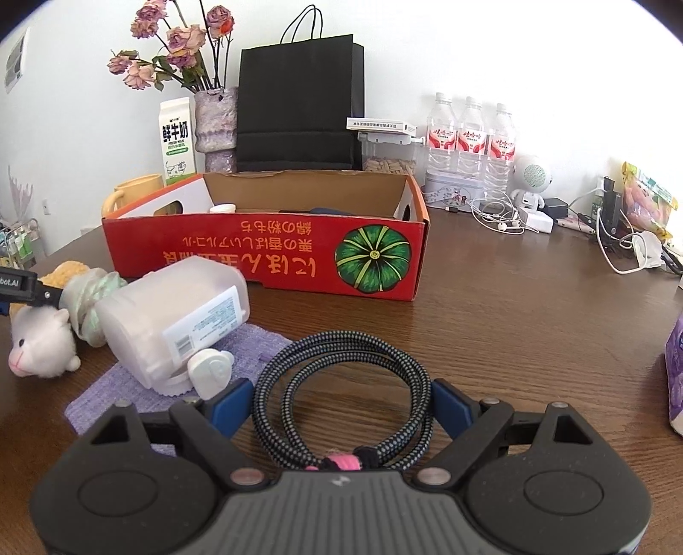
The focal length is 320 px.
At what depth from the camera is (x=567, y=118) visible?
0.455 m

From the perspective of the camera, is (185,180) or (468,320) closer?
(468,320)

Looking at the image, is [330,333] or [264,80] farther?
[264,80]

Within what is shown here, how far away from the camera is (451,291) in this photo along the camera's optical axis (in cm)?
28.3

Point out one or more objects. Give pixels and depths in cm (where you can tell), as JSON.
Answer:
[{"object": "white plastic jar", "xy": [170, 316], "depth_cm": 14.4}, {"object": "coiled braided cable", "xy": [341, 354]}, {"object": "purple tissue pack", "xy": [674, 376]}, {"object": "purple cloth pouch", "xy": [255, 346], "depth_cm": 19.7}]

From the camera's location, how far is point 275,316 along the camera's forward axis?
0.242 metres

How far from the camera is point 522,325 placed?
240mm

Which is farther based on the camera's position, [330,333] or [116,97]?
[116,97]

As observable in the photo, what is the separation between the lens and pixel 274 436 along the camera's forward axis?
111mm

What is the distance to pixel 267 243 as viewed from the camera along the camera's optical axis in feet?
0.815

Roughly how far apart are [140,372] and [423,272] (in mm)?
265

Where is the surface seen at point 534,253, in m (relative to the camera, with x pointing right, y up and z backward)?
(0.269, 0.076, -0.381)

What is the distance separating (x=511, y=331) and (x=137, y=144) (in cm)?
106.9

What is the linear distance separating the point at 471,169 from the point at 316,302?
1.582ft

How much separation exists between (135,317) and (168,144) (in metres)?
0.605

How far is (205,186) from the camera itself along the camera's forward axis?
0.447 meters

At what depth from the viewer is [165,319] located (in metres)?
0.142

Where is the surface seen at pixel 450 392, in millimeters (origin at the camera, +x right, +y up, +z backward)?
(42, -33, -116)
